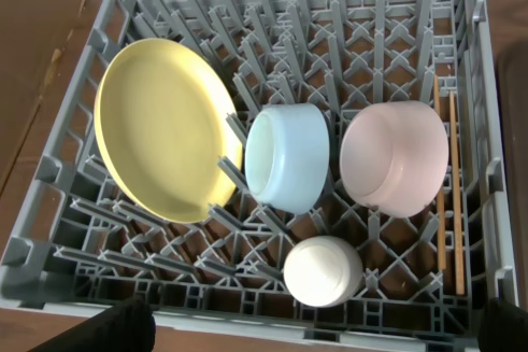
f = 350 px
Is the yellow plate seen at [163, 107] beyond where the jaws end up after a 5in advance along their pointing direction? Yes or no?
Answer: Yes.
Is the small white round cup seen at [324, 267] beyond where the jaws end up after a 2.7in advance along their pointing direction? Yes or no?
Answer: Yes.
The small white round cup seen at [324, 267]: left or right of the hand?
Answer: Right.
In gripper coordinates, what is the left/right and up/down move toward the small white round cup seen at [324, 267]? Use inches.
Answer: Right: 0.4in, down: 4.4in.
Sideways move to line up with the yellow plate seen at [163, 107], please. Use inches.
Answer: Left: 6.0in.
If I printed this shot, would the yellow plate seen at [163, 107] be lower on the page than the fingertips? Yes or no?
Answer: No.
